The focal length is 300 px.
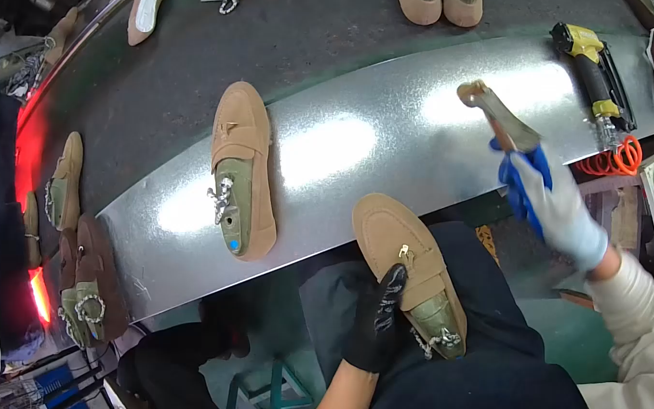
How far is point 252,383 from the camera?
1.078 m

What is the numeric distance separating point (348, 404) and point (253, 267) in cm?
22.7

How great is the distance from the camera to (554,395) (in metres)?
0.166

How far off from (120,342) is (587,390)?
1.761 m

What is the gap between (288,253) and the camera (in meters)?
0.396

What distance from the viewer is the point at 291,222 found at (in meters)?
0.395

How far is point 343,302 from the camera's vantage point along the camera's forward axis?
410 millimetres

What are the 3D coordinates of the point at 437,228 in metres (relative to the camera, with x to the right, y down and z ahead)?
(0.158, 0.032, 0.404)

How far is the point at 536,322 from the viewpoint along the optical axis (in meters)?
0.881

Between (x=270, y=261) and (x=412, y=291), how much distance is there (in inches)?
7.71

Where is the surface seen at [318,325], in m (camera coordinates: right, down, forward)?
(-0.016, 0.181, 0.421)

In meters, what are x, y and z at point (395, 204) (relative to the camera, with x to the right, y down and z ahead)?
(0.082, 0.000, 0.351)

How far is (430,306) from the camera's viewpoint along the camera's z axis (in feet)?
1.016

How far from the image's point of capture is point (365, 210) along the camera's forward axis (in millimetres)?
349

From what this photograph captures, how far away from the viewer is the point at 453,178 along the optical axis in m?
0.362
